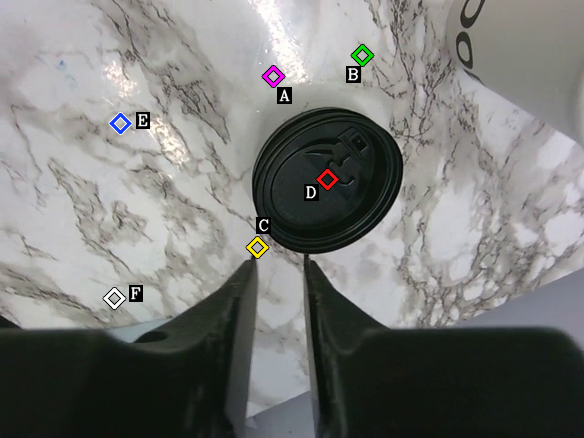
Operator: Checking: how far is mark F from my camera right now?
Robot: About 0.268 m.
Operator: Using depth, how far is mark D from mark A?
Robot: The distance is about 0.067 m.
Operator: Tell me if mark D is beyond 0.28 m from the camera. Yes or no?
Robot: No
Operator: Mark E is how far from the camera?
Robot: Roughly 0.199 m.
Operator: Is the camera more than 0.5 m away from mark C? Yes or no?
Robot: No
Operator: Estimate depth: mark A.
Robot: 0.201 m, roughly.
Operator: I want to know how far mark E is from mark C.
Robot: Just about 0.123 m.
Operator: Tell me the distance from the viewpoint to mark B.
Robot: Roughly 0.204 m from the viewpoint.
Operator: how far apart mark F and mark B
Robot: Close to 0.241 m.
